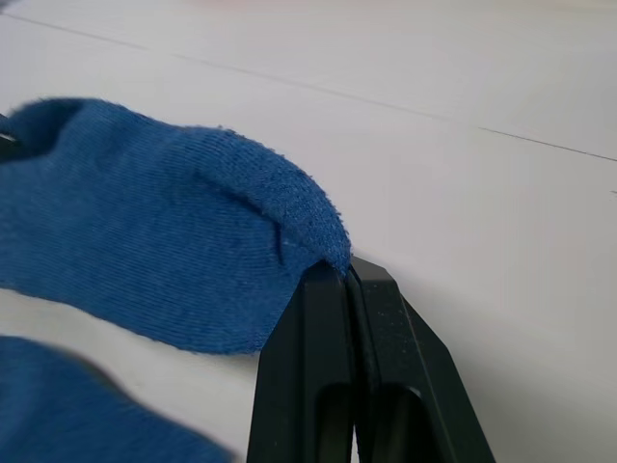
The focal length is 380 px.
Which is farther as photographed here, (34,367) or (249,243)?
(34,367)

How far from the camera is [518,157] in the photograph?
0.706 ft

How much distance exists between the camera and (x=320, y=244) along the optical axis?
88 mm

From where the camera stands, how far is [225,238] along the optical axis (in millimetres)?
110

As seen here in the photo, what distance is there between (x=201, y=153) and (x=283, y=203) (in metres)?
0.032

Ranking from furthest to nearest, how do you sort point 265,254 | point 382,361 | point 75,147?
1. point 75,147
2. point 265,254
3. point 382,361

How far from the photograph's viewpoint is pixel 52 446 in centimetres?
14.9

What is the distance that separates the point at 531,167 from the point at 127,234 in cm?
20.8

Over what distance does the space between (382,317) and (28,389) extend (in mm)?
168

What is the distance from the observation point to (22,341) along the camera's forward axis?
165 mm

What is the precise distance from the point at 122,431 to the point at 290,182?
0.127 meters

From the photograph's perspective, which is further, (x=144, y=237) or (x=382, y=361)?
(x=144, y=237)

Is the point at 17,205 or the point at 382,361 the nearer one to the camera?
the point at 382,361

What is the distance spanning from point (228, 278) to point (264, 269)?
1.3 centimetres

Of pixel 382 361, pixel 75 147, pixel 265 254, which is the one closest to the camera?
pixel 382 361

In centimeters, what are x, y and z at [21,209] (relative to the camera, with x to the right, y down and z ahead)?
(-11.0, -0.8, 14.3)

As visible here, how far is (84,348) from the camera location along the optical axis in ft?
0.566

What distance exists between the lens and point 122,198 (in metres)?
0.126

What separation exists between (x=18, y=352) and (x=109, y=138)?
0.351 ft

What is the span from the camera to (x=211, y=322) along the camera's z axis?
4.58 inches

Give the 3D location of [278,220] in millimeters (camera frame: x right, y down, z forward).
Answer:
(-8, -2, 100)

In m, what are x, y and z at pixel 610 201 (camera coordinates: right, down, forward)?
(0.154, -0.014, 0.190)

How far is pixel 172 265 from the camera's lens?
12.0 centimetres
